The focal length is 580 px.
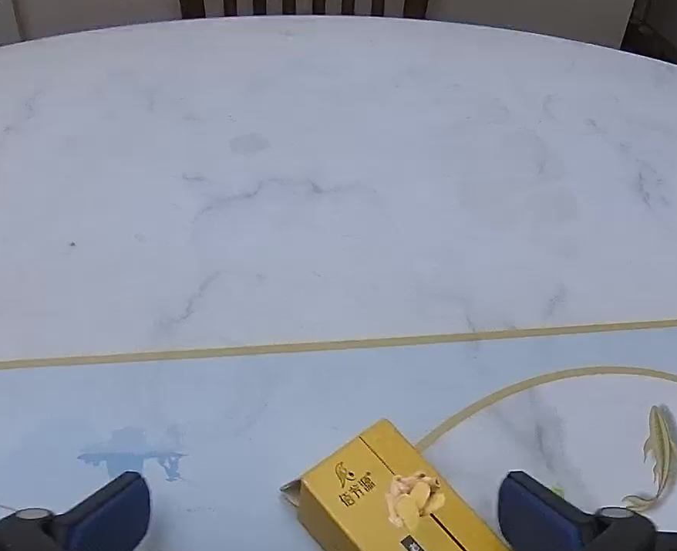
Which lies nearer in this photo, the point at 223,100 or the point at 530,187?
the point at 530,187

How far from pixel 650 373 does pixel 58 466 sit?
228mm

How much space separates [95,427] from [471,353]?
139 mm

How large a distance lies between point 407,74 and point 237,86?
108 millimetres

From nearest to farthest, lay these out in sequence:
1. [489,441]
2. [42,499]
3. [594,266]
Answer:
[42,499], [489,441], [594,266]

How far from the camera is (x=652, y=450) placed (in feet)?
0.612

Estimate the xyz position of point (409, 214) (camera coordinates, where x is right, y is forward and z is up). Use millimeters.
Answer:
(32, 263, 28)

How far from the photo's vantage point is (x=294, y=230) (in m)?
0.251

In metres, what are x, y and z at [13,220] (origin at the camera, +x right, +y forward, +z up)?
(-0.157, 0.249, 0.030)

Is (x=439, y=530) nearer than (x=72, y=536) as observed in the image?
No

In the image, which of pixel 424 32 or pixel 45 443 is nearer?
pixel 45 443

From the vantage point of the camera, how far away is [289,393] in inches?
7.70

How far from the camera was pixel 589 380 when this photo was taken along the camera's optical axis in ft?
0.679

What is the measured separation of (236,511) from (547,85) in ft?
1.105

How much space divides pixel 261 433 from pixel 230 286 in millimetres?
66

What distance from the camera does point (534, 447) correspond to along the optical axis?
18.7 cm

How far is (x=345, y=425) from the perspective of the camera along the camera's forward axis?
0.188 meters

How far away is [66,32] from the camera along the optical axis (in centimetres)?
96.7

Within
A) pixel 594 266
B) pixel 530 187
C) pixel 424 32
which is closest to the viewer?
pixel 594 266

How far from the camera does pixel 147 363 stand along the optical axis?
200mm

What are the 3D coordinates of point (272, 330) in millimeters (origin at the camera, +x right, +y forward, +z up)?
(-25, 214, -20)

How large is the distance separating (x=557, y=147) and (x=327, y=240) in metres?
0.159

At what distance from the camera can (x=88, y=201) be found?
25.9cm
